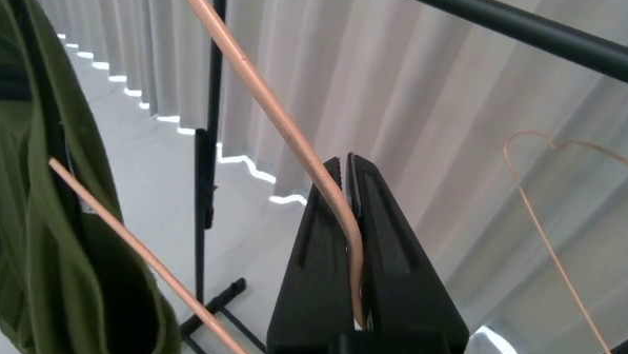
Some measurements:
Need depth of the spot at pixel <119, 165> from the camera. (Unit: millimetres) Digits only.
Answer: 1589
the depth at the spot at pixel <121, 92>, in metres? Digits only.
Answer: 2.040
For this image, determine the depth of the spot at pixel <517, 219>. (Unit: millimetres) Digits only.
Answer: 1043
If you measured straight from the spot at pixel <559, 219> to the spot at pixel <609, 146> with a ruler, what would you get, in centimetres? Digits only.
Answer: 23.9
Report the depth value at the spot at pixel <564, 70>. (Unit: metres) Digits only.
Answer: 0.845
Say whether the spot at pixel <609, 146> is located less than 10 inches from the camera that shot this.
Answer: No.
